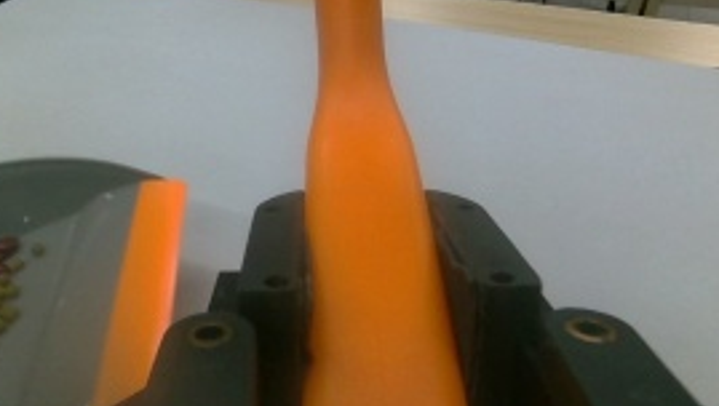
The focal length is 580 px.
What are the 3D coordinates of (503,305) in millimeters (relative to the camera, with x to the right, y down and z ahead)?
(19, 13, 77)

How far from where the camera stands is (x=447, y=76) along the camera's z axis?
341 millimetres

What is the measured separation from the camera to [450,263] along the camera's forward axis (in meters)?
0.09

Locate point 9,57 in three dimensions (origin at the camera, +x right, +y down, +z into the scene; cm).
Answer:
(-25.4, -10.6, 39.9)

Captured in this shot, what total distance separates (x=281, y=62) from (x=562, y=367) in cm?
32.7

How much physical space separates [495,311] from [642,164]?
226 millimetres

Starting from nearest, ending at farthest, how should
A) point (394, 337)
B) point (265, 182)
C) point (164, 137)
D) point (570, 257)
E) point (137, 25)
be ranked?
point (394, 337), point (570, 257), point (265, 182), point (164, 137), point (137, 25)

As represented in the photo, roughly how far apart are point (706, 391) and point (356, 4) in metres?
0.16

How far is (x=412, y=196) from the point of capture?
104 millimetres

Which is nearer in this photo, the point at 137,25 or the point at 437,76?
the point at 437,76

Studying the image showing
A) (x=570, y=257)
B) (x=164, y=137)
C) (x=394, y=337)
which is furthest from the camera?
(x=164, y=137)

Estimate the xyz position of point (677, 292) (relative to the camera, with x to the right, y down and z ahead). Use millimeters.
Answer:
(114, 32, 218)

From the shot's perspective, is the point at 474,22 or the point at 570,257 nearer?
the point at 570,257

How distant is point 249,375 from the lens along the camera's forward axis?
0.204 feet

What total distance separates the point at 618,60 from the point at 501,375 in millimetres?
310

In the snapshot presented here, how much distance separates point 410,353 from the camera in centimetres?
8.0

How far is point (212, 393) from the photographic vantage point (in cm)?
5.9

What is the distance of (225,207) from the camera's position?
26.4 cm

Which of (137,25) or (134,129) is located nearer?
(134,129)

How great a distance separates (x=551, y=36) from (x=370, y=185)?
0.35m

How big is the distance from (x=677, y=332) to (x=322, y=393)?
17.1 centimetres

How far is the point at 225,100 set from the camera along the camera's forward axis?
13.26 inches

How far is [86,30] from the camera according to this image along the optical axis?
42.4cm
